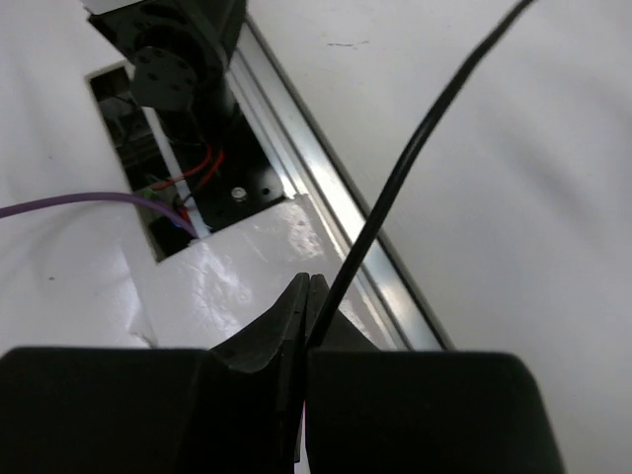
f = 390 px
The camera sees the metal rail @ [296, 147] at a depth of 13.5 inches.
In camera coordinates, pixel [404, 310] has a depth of 11.5 inches.
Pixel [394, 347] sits 11.1 inches from the camera.
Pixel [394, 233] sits 12.3 inches from the camera.
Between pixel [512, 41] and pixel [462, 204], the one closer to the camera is pixel [462, 204].
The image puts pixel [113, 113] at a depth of 13.6 inches.
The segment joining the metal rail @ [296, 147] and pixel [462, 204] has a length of 5.9 inches.
